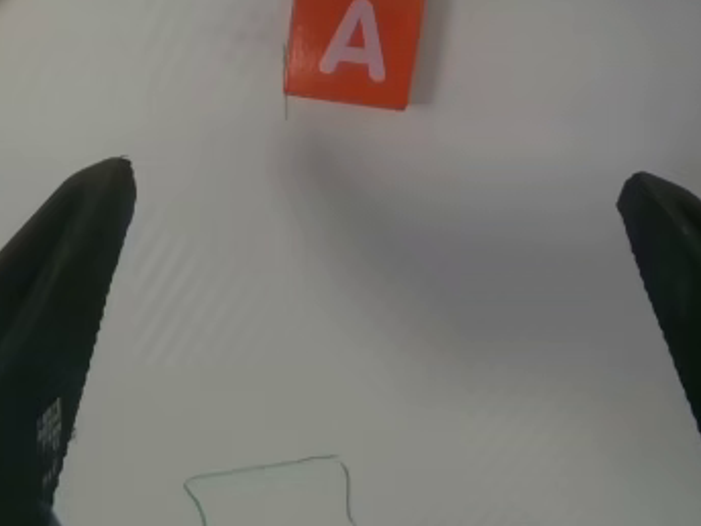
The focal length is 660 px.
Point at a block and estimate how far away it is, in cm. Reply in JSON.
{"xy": [357, 39], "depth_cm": 15.2}
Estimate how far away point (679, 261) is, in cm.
10.5
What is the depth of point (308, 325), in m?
0.189
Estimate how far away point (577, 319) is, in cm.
18.5
